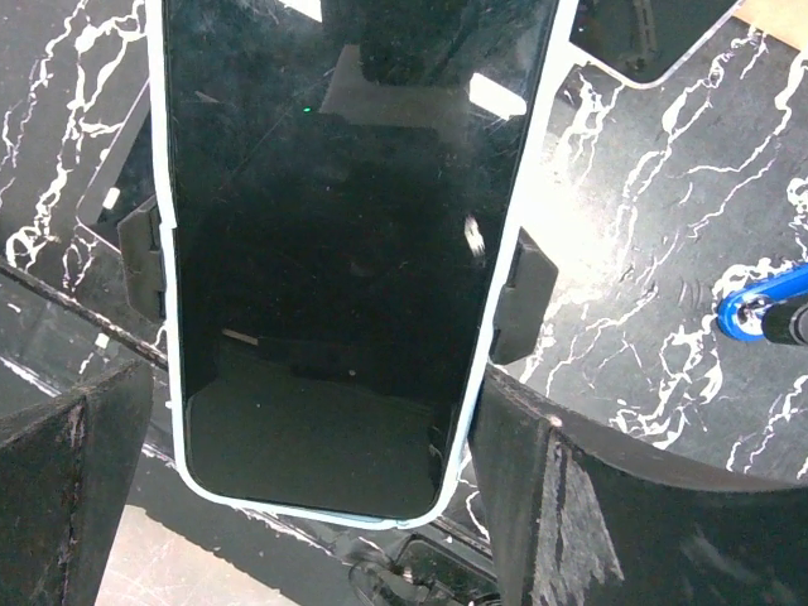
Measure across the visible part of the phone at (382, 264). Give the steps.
Physical span ≈ 7.4 cm
Opposite edges: (164, 264), (510, 264)
Span in the image = 510 - 164 = 346 px
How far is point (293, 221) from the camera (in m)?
0.11
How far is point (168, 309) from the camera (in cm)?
12.5
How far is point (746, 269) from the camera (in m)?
0.39
